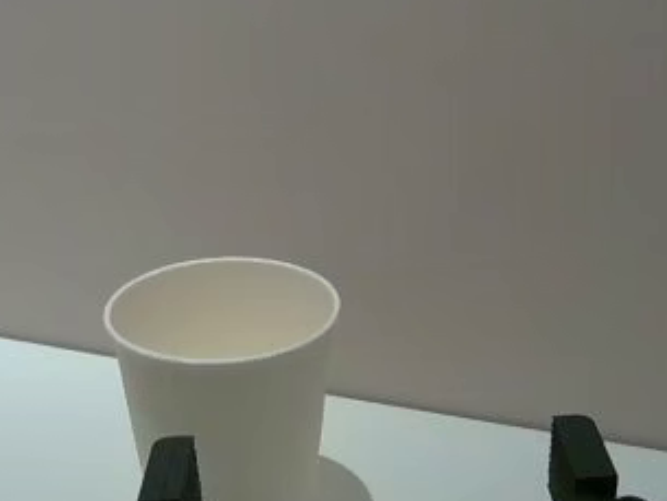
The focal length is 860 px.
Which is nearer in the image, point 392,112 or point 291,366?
point 291,366

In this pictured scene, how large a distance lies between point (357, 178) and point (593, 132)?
117mm

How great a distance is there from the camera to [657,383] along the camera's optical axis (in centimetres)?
43.0

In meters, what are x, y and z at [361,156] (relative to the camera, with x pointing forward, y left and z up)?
(0.428, -0.014, 0.047)

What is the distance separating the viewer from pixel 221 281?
14.67 inches

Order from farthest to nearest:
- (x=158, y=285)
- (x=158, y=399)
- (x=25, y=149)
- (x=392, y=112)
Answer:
(x=25, y=149), (x=392, y=112), (x=158, y=285), (x=158, y=399)

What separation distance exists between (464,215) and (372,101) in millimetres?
72

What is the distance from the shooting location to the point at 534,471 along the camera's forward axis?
1.413ft

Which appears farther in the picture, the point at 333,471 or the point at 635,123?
the point at 333,471

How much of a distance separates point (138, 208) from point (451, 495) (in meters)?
0.227

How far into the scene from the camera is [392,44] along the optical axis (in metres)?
0.399

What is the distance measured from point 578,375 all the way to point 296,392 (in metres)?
0.183

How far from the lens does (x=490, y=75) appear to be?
1.281 ft

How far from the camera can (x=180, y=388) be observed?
1.000 ft

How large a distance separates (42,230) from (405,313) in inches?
8.71

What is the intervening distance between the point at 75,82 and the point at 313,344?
232 millimetres

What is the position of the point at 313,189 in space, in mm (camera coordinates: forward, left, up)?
(445, 10, 32)

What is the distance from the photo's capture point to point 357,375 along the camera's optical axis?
1.582ft

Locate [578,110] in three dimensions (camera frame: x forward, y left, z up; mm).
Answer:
(385, -111, 63)

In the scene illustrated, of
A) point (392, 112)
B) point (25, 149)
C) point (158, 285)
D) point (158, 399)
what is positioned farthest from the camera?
point (25, 149)

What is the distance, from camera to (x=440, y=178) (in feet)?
1.377

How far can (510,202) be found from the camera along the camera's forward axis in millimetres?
414

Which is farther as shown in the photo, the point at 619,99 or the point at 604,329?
the point at 604,329
